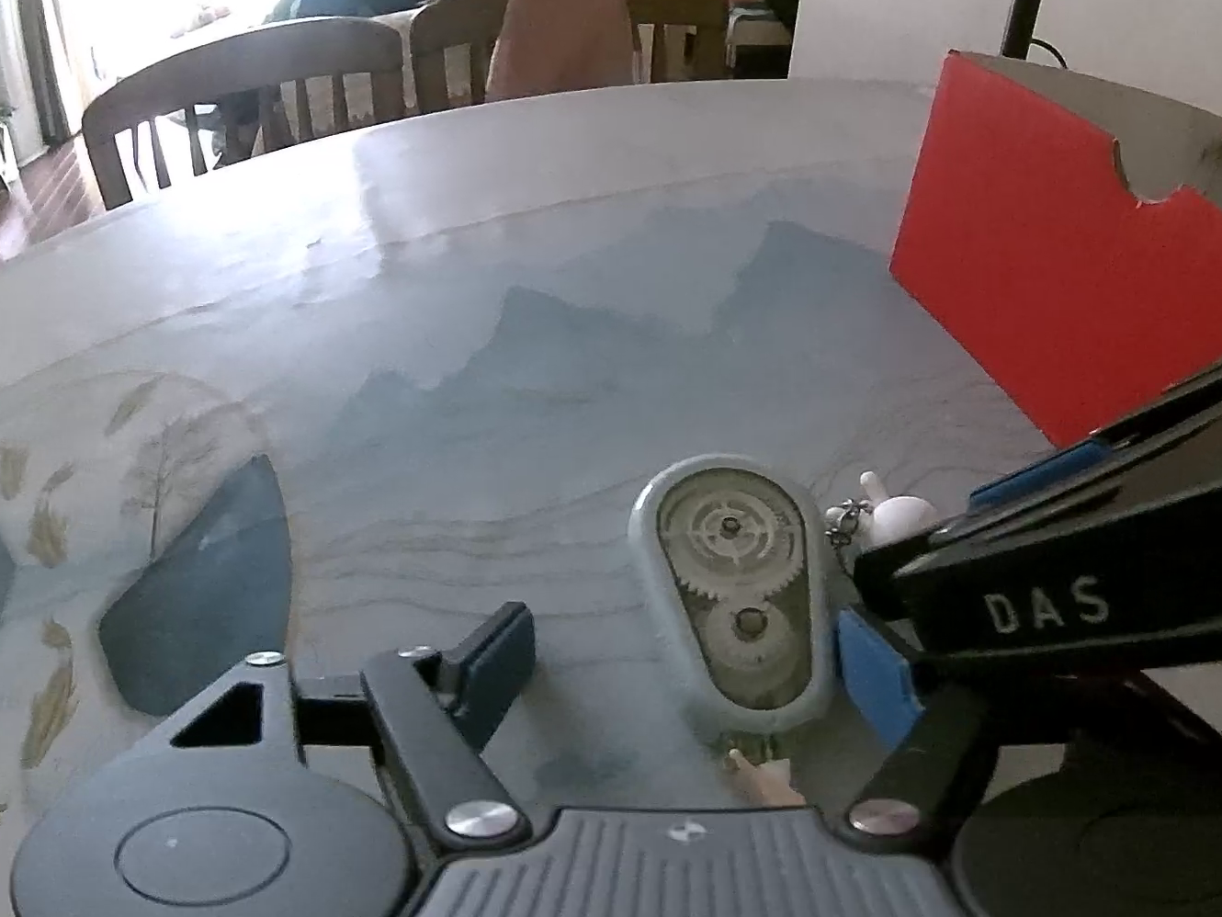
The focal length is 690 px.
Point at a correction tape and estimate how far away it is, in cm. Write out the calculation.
Location: (739, 584)
Endpoints: (654, 622), (834, 566)
Size in the image = sqrt((834 - 654)^2 + (622 - 566)^2) = 189 px
Real size: about 4.4 cm
Distance from the camera = focal length * real size / size in the image = 690 * 4.4 / 189 = 16.1 cm
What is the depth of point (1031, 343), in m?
0.222
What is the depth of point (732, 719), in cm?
13.8
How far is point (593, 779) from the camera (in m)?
0.138
